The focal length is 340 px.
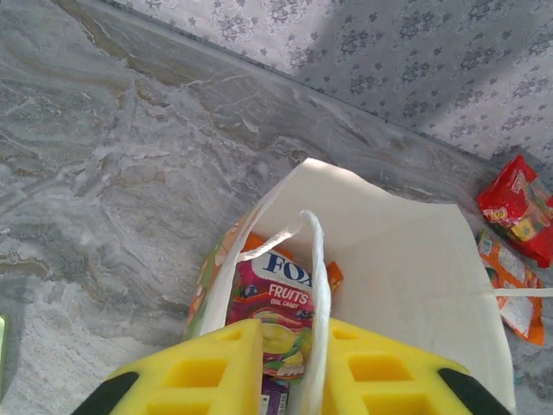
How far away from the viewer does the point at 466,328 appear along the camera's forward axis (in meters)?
0.212

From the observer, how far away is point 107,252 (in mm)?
372

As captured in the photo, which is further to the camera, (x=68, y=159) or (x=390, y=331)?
(x=68, y=159)

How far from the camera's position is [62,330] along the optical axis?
33.3 centimetres

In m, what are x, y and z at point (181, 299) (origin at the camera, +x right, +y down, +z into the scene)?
(-0.113, 0.104, 0.385)

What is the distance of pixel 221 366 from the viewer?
69mm

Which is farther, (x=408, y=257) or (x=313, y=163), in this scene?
(x=408, y=257)

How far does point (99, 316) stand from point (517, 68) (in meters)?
0.659

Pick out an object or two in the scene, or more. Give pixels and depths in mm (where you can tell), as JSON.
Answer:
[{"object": "white cord handle", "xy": [317, 260]}, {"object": "red fruit-candy snack packet", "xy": [281, 298], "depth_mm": 329}]

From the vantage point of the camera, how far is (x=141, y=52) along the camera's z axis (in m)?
0.473

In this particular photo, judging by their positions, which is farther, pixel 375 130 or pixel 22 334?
pixel 375 130

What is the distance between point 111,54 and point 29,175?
0.198m

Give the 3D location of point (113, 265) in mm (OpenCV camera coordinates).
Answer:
(-183, 63, 370)

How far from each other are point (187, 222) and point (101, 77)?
0.734 feet

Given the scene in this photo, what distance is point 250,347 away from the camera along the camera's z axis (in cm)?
7.2

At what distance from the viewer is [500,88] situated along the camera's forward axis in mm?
548

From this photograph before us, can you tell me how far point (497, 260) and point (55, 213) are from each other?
65.8 cm

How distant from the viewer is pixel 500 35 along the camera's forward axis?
0.467 meters
